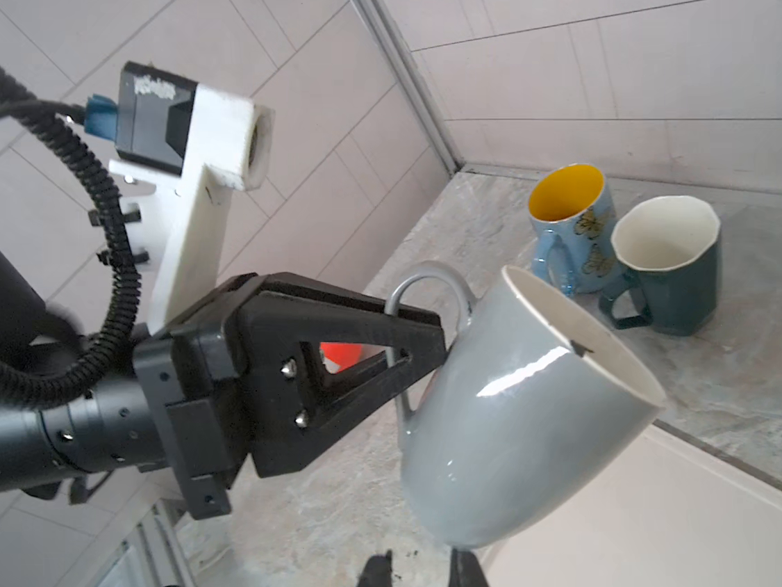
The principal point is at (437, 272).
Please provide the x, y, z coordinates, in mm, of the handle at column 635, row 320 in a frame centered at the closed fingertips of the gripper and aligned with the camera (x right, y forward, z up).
(212, 361, 44)
